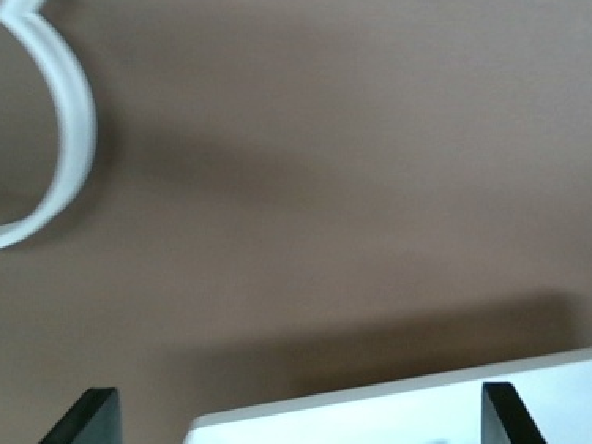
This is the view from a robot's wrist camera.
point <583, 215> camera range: 362 millimetres
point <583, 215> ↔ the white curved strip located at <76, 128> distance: 304 millimetres
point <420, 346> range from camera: 402 millimetres
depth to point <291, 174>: 367 millimetres
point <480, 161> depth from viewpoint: 355 millimetres
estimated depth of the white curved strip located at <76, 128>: 352 millimetres
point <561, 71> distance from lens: 333 millimetres
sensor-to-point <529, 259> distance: 375 millimetres
